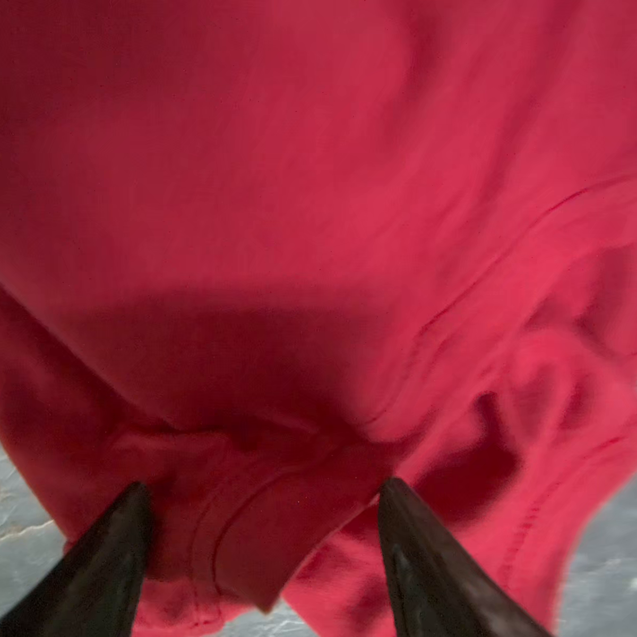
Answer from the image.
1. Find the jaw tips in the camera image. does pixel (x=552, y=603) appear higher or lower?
lower
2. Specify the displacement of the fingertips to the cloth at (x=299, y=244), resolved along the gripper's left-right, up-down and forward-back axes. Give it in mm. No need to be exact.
right by 9, then up by 62, then forward by 20
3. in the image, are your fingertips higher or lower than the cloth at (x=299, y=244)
lower
